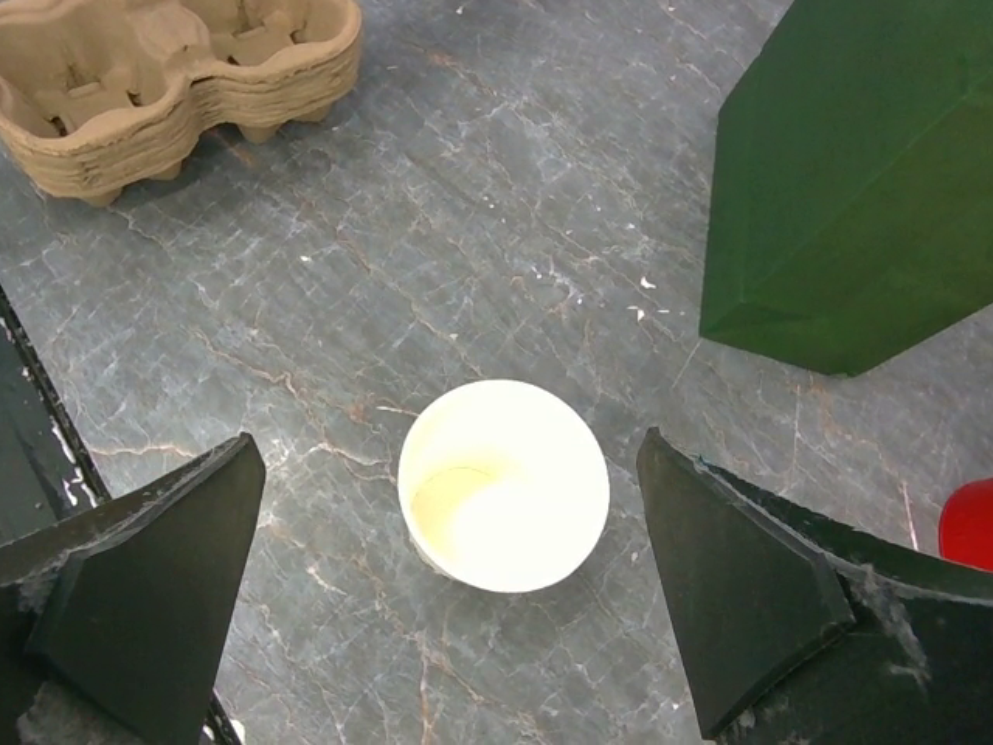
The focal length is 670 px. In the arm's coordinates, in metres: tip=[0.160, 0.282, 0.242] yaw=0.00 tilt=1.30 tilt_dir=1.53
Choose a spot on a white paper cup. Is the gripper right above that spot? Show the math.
White paper cup: at (501, 461)
Going straight down, the gripper lands at: (386, 577)
Offset right in the image ≈ 0.058 m
Offset up in the image ≈ 0.058 m
Image right, in the arm's axes = (cos(yaw), sin(yaw)) = (cos(0.00), sin(0.00)) = (1.000, 0.000)
Image up, in the arm's axes = (-sin(yaw), cos(yaw)) = (0.000, 1.000)
Move = offset right × image right + offset up × image up = 0.058 × (1.000, 0.000) + 0.058 × (0.000, 1.000) = (0.058, 0.058) m
Goal = tip + move = (0.160, 0.282) + (0.058, 0.058) = (0.218, 0.340) m
Length of the move = √(0.058² + 0.058²) = 0.082 m
Lined up (within 0.02 m)? 0.082 ≥ 0.02, so no
